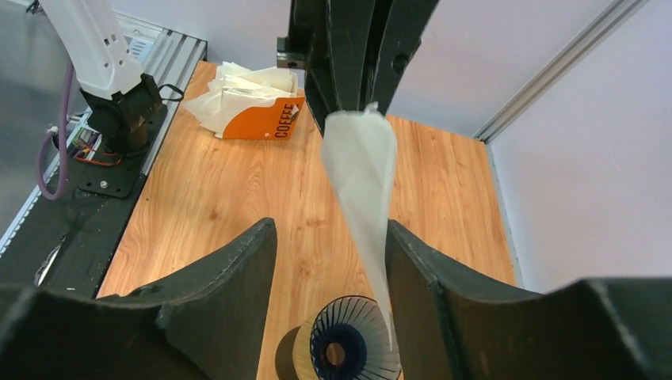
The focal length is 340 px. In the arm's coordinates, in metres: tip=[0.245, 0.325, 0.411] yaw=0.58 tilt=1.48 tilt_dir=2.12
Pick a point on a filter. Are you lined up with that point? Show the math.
Filter: at (353, 354)
Going straight down, the gripper lands at: (225, 354)
Gap right in the image ≈ 0.126 m
Gap up in the image ≈ -0.010 m
Image right, in the arm's axes = (cos(yaw), sin(yaw)) = (cos(0.58), sin(0.58)) = (0.836, 0.548)
Image up, in the arm's axes = (-sin(yaw), cos(yaw)) = (-0.548, 0.836)
Move = gap right × image right + gap up × image up = 0.126 × (0.836, 0.548) + (-0.010) × (-0.548, 0.836) = (0.111, 0.061) m
New position = tip + move = (0.245, 0.325) + (0.111, 0.061) = (0.356, 0.386) m
Distance to move = √(0.111² + 0.061²) = 0.127 m
Lined up (within 0.02 m)? 0.127 ≥ 0.02, so no
